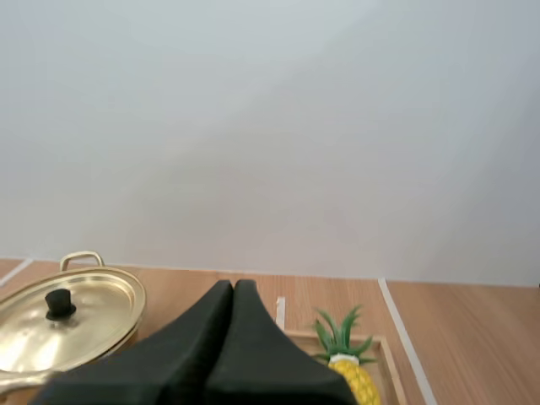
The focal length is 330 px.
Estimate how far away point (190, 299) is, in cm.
49.3
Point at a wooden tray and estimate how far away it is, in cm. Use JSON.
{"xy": [383, 371], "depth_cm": 36.7}
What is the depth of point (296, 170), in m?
0.476
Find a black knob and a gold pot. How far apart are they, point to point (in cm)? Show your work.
Black knob: pixel (59, 299), depth ≈ 34.0 cm
Gold pot: pixel (73, 316), depth ≈ 34.7 cm
Offset in the image plane ≈ 2.4 cm
Depth offset = 34.7 - 34.0 = 0.7 cm
Distance = √(offset in the image plane² + depth offset²) = √(2.4² + 0.7²) = 2.5 cm
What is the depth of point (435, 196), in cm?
47.9
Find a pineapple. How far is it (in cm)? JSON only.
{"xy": [343, 359], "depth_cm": 32.3}
